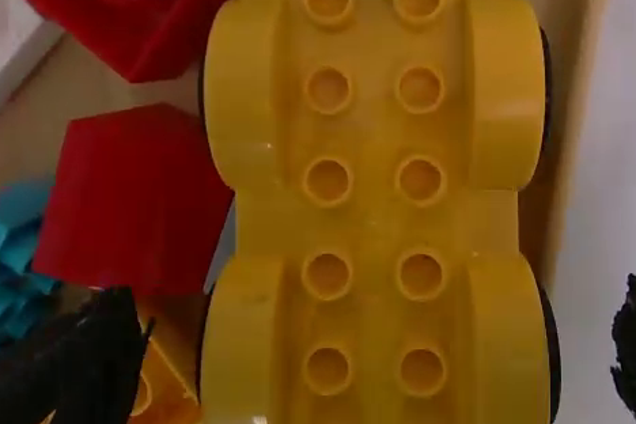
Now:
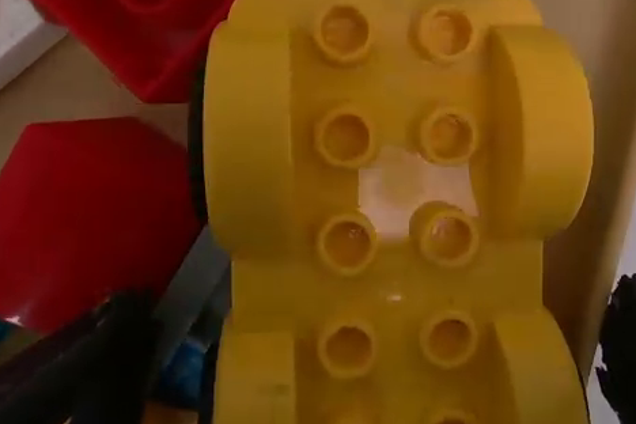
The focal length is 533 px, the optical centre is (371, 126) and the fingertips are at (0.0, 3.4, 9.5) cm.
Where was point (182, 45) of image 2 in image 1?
[155, 28]
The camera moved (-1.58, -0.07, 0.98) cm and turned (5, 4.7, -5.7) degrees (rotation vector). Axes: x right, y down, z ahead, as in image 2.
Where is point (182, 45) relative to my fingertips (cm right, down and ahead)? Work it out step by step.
In image 1: (155, 28)
Lens distortion: small
With the camera's turn undone = (155, 28) rotated by (-5, -4.7, 5.7) degrees = (115, 49)
Disparity in x = 115 - 182 = -67 px
Pixels from centre = 115 - 371 = -256 px
Depth = (focal length · move right - pixels from centre · move ahead) / disparity = (533 · (-1.58) - (-256) · 0.98) / (-67) = (-842.14 - (-250.88)) / (-67) = -591.26 / (-67) = 8.8 cm
Right of the camera = (x - centre x) · depth / focal length = (182 - 371) · 8.8 / 533 = -3.1 cm
Down from the camera = (y - centre y) · depth / focal length = (45 - 126) · 8.8 / 533 = -1.3 cm
Offset = (right, down, depth) - fingertips = (-3.1, -1.3, 8.8) - (0.0, 3.4, 9.5) = (-3.1, -4.7, -0.7) cm
If I closed now, would that point be between the fingertips? no
